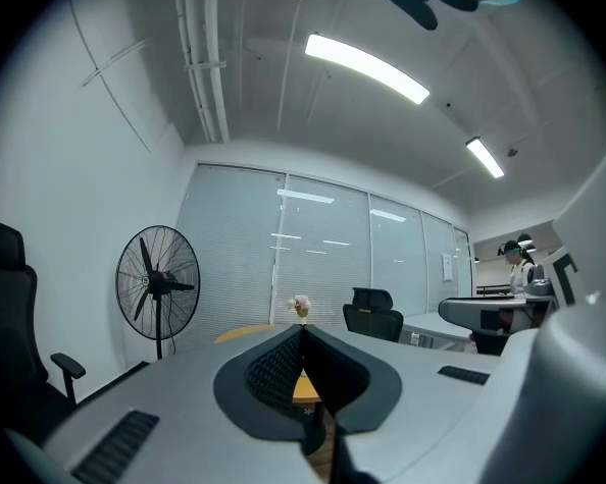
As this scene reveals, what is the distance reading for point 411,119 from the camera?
5.910ft

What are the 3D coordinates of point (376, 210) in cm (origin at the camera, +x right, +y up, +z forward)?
(102.8, 45.0, 200.6)

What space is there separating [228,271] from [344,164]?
6.707ft

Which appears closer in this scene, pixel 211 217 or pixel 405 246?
pixel 211 217

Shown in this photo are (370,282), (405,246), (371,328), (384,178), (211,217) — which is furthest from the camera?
(384,178)

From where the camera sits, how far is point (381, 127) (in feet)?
6.87

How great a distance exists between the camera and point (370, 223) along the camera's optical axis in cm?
192.2

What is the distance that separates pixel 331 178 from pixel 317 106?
127.6cm

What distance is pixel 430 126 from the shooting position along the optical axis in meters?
1.81

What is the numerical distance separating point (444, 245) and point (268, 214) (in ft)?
10.24

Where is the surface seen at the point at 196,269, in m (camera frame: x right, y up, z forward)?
(-0.683, -0.171, 0.869)

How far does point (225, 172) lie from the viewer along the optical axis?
163.9 centimetres

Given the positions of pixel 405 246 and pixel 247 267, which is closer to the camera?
pixel 247 267

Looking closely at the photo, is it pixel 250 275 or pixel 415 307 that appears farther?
pixel 415 307

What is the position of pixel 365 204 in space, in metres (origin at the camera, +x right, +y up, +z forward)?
(0.850, 0.520, 1.981)

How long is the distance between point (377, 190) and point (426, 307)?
1975 millimetres

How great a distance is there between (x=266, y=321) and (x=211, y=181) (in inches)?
64.44

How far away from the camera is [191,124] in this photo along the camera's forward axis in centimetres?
155.5

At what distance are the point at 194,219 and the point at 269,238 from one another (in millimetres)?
841

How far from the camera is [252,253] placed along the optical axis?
150.5cm

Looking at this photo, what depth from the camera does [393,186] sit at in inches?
87.64

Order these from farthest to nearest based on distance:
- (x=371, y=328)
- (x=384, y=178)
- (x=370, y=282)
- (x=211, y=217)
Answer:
(x=384, y=178), (x=370, y=282), (x=211, y=217), (x=371, y=328)

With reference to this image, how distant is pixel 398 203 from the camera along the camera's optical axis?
7.092ft
